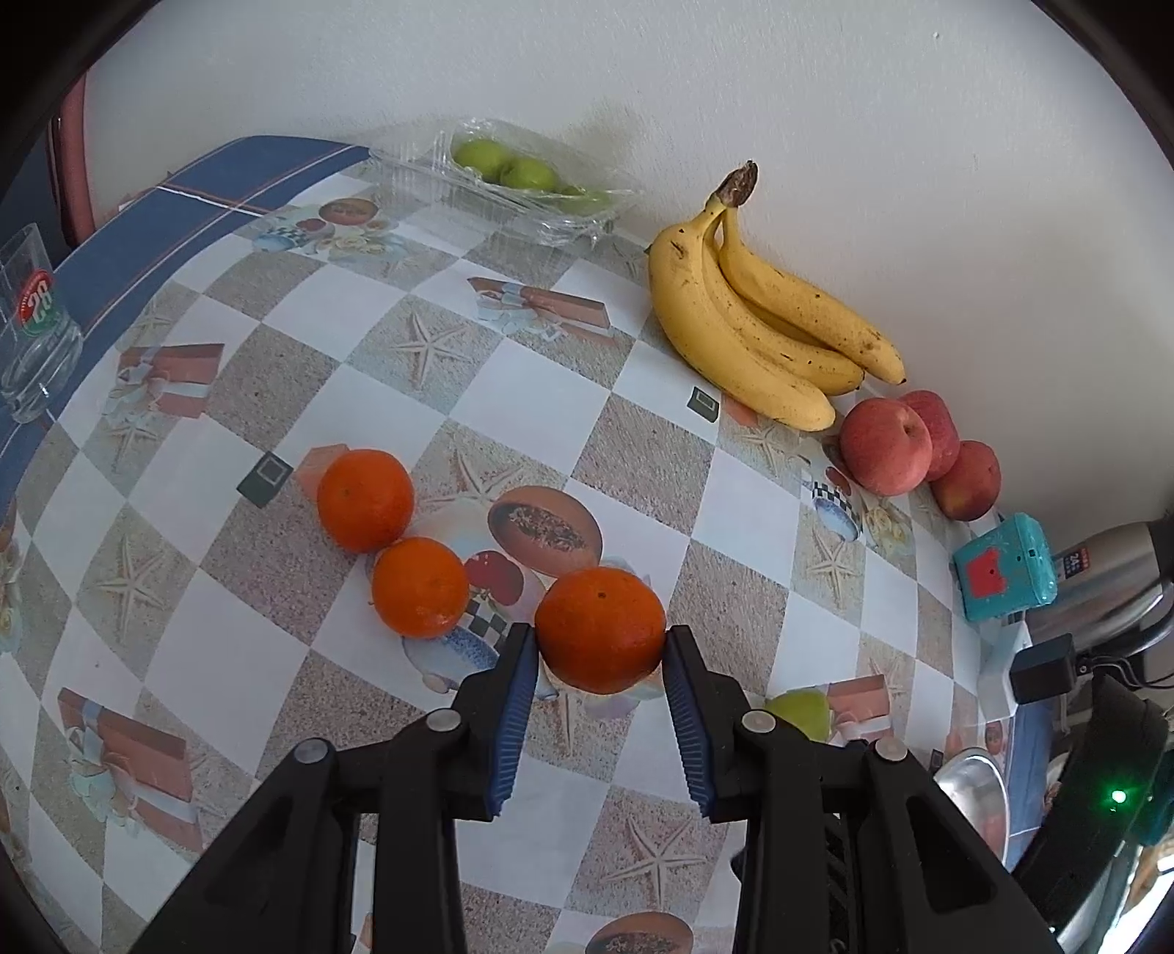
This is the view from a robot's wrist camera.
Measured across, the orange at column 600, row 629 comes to 34 mm.
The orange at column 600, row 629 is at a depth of 109 mm.
